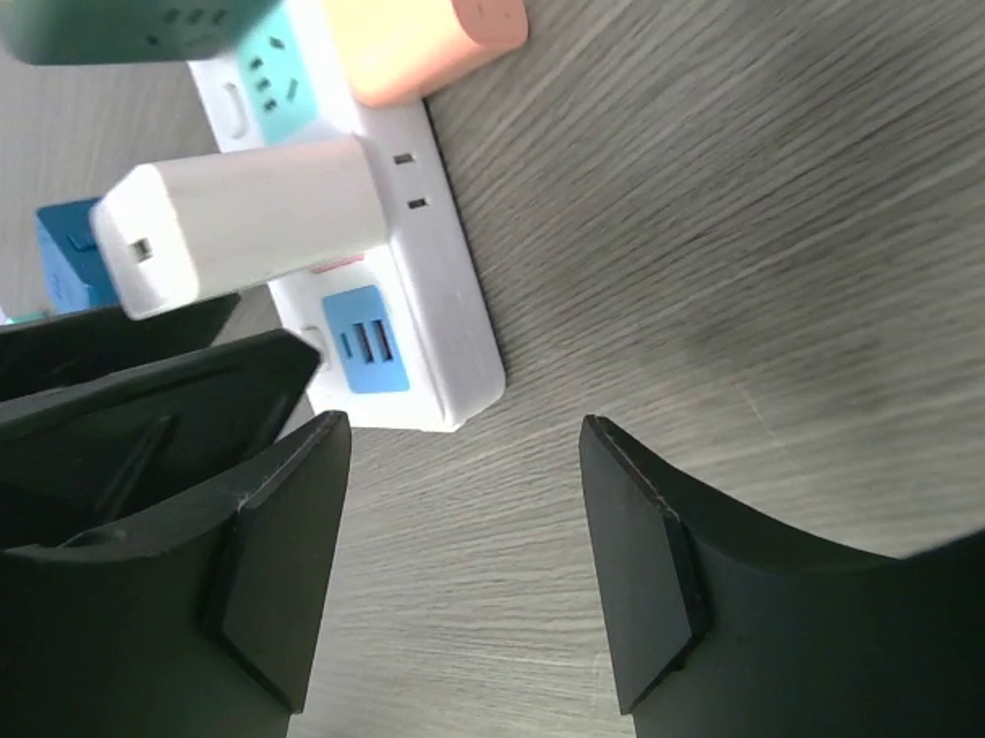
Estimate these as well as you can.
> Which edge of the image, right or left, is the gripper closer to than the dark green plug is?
right
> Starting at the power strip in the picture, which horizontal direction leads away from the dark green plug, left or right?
right
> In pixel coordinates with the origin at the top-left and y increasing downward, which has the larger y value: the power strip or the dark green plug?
the power strip
